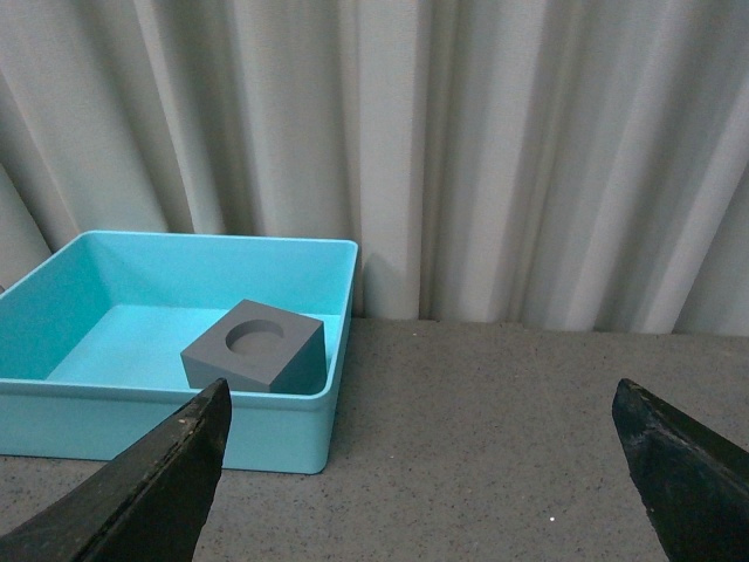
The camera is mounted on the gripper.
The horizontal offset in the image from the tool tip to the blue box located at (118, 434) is 21.2 cm left.
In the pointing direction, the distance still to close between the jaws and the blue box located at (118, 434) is 18.1 cm.
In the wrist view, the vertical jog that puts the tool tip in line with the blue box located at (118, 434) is 21.5 cm down.
